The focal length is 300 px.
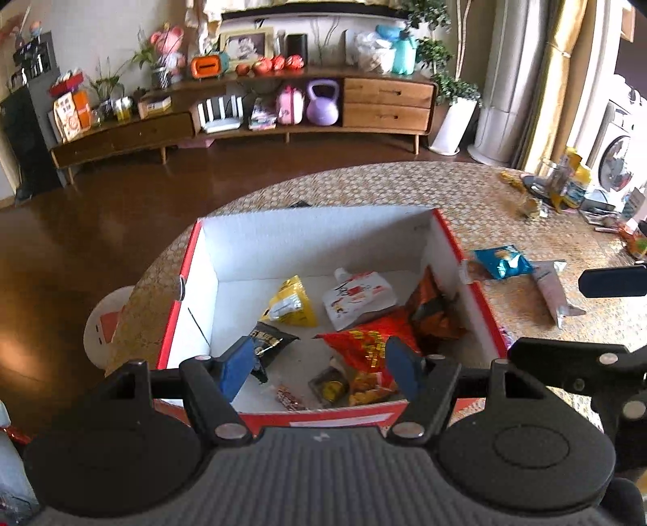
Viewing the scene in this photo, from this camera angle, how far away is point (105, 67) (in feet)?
4.24

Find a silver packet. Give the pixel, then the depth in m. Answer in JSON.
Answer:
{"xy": [552, 289], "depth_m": 0.343}

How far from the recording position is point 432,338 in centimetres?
27.2

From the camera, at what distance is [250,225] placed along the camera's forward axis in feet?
1.08

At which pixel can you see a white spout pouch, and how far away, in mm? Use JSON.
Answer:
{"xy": [358, 297], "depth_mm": 306}

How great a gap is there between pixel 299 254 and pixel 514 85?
1744 millimetres

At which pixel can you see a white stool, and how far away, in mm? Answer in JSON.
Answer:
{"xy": [107, 319], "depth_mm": 686}

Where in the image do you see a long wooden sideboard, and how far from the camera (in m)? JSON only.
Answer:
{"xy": [242, 121], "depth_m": 1.572}

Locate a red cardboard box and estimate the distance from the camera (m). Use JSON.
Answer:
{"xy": [473, 283], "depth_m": 0.256}

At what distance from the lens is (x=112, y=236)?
1.23m

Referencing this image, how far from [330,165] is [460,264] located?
1.40m

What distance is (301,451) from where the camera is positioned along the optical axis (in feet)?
0.17

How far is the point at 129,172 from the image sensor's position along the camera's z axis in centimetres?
160.3

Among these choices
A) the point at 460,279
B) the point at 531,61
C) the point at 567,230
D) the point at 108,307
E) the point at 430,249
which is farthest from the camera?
the point at 531,61

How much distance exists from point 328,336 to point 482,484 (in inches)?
9.14

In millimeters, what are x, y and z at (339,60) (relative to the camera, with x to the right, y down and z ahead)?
(114, -1270, 1515)

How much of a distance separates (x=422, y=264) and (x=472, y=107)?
5.245ft

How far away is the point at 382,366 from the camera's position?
24.4 cm

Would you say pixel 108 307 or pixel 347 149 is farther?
pixel 347 149

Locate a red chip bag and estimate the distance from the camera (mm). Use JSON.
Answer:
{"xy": [368, 338], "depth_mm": 256}

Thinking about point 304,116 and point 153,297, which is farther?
point 304,116

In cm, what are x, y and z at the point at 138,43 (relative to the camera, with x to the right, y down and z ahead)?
(-114.9, -142.7, 123.1)

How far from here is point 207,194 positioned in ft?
4.63
